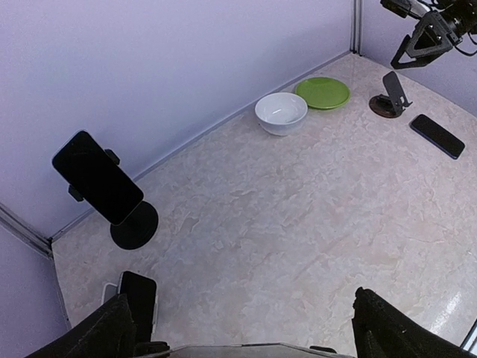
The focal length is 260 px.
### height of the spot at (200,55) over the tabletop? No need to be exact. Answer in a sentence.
Its height is 19 centimetres.

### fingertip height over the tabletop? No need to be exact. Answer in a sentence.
I'd estimate 32 centimetres.

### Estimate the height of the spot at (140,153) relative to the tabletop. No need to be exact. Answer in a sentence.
It's 4 centimetres up.

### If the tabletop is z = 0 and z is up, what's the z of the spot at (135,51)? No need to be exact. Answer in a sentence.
Its height is 27 centimetres.

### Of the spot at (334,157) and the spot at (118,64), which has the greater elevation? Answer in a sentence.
The spot at (118,64) is higher.

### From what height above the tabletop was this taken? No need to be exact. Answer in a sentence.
The camera is at 42 centimetres.

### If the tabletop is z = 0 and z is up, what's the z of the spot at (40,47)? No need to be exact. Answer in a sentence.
It's 37 centimetres up.

